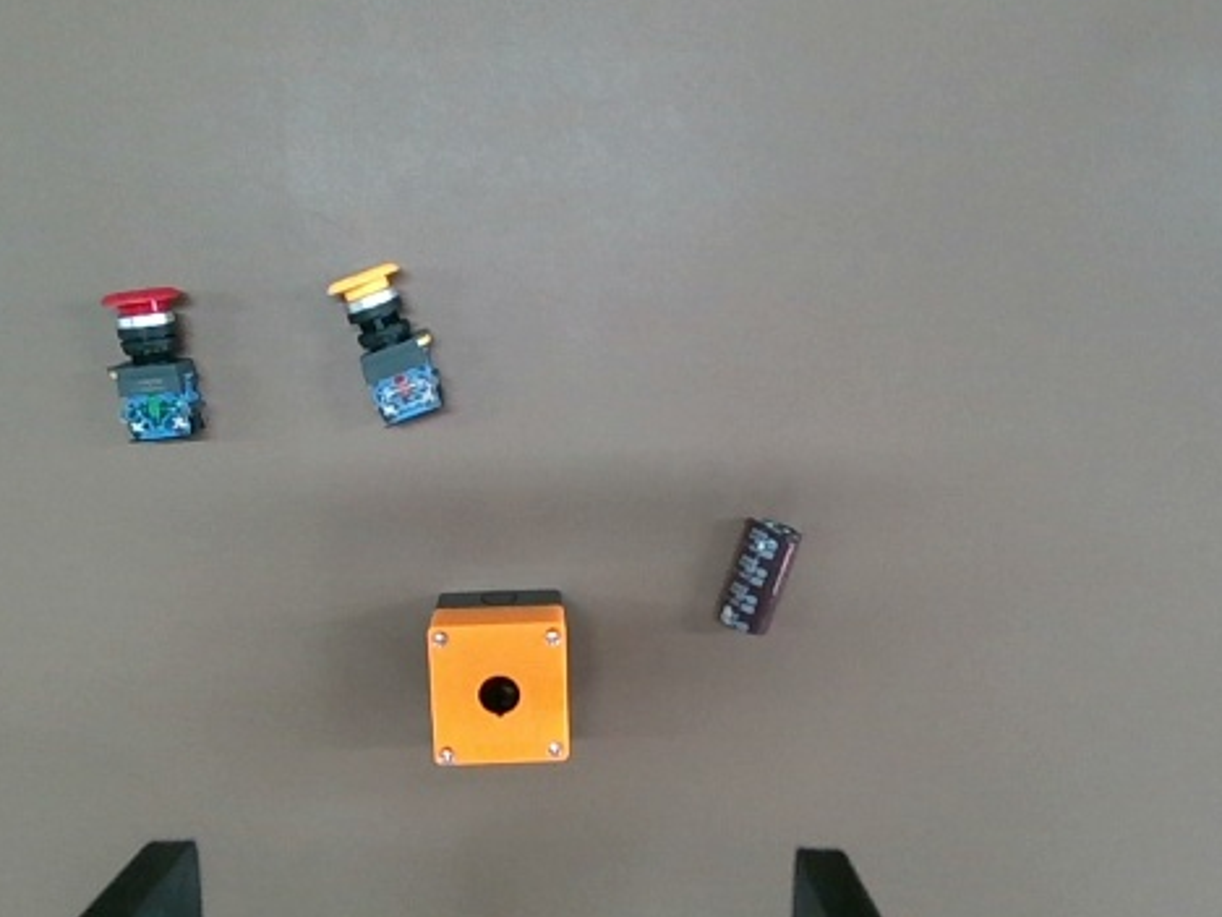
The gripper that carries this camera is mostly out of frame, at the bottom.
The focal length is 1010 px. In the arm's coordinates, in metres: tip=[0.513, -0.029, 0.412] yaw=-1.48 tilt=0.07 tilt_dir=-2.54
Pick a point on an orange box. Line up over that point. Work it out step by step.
Orange box: pixel (494, 643)
Spot straight below the gripper: (521, 483)
Error right in the picture: about -0.015 m
Error up in the picture: about -0.076 m
Picture right, in the arm's axes = (cos(yaw), sin(yaw)) = (cos(-1.48), sin(-1.48)) = (0.091, -0.996)
Picture up, in the arm's axes = (-sin(yaw), cos(yaw)) = (0.996, 0.091)
Move = error right * picture right + error up * picture up = -0.015 * (0.091, -0.996) + (-0.076) * (0.996, 0.091) = (-0.077, 0.008) m
Goal = tip + move = (0.513, -0.029) + (-0.077, 0.008) = (0.436, -0.021) m
Length of the move = sqrt((-0.077)^2 + 0.008^2) = 0.077 m
Lined up already (within 0.02 m)? 0.077 >= 0.02, so no
